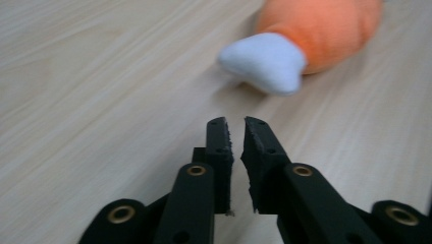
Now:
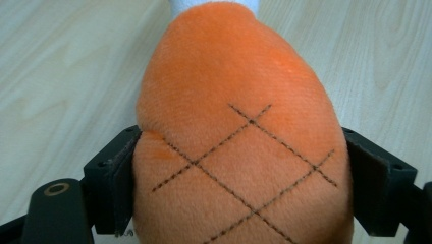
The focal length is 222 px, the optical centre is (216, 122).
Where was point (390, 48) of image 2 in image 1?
[398, 11]
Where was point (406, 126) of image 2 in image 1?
[405, 51]
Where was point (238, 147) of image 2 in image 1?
out of view
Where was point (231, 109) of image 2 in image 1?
out of view
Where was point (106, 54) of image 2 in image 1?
out of view
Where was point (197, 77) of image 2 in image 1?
out of view
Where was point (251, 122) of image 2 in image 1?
out of view
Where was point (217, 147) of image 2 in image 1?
out of view
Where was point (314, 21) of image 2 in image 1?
out of view
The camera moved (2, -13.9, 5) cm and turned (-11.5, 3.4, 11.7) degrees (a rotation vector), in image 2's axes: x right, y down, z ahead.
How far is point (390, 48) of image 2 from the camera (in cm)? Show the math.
In image 1: (398, 11)
Lens distortion: small
Without the rotation = (398, 11) rotated by (11.5, -3.4, -11.7) degrees = (369, -84)
Disparity in y = -84 − 48 = -132 px
Pixels from centre = -84 − 122 = -206 px
Depth = (focal length × move down − pixels from centre × move ahead) / disparity = (222 × (-13.9) − (-206) × 5) / (-132) = (-3085.8 − (-1030)) / (-132) = -2055.8 / (-132) = 15.6 cm
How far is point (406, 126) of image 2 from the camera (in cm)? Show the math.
In image 1: (405, 51)
Lens distortion: small
Without the rotation = (405, 51) rotated by (11.5, -3.4, -11.7) degrees = (378, -36)
Disparity in y = -36 − 126 = -162 px
Pixels from centre = -36 − 122 = -158 px
Depth = (focal length × move down − pixels from centre × move ahead) / disparity = (222 × (-13.9) − (-158) × 5) / (-162) = (-3085.8 − (-790)) / (-162) = -2295.8 / (-162) = 14.2 cm
